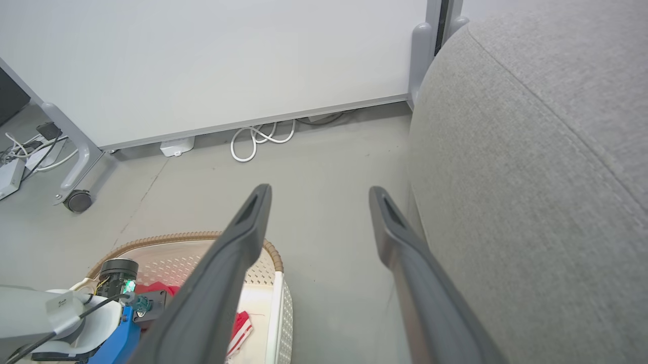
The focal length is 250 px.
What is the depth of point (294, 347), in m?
0.38
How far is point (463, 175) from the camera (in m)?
0.21
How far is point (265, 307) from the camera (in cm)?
40.8
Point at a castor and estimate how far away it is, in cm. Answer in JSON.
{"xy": [79, 200], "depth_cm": 65.0}
